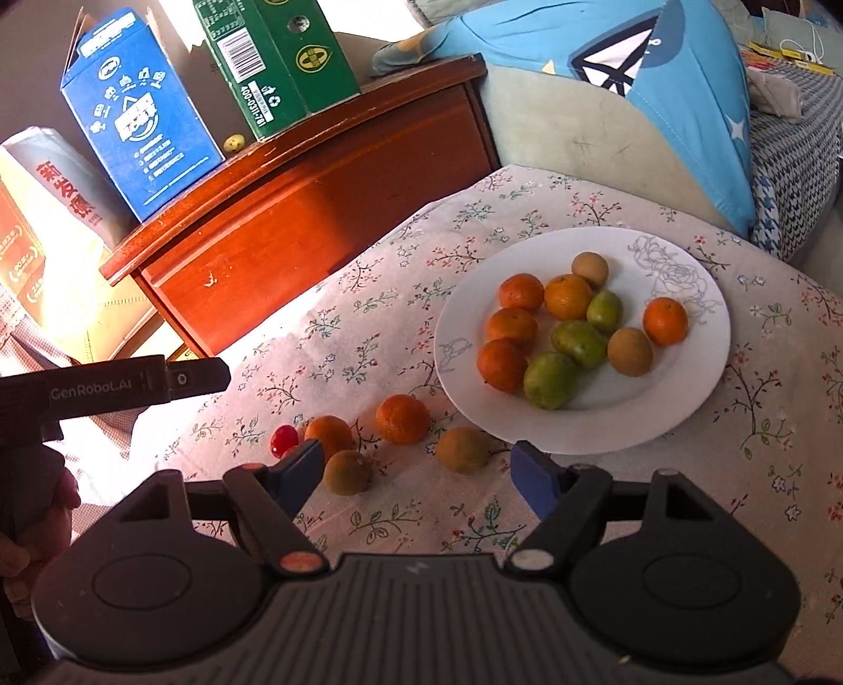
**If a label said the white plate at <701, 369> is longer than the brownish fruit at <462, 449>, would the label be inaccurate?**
No

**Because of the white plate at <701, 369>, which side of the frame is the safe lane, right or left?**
Left

